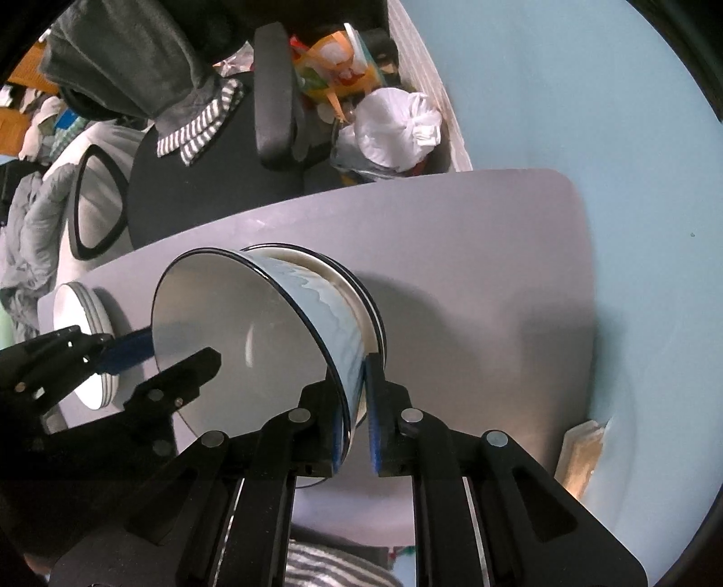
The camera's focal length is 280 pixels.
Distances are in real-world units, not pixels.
What is the direct line distance between the spot at (514, 394) and the spot at (289, 68)?
Answer:
43.0 centimeters.
Estimate the camera's range to the spot at (289, 68).
Answer:
25.9 centimeters.
Which is the more distant of the spot at (514, 394) and the spot at (532, 151)?
Answer:
The spot at (532, 151).
What's farther from the viewpoint: the spot at (471, 128) or the spot at (460, 416)?
Answer:
The spot at (471, 128).
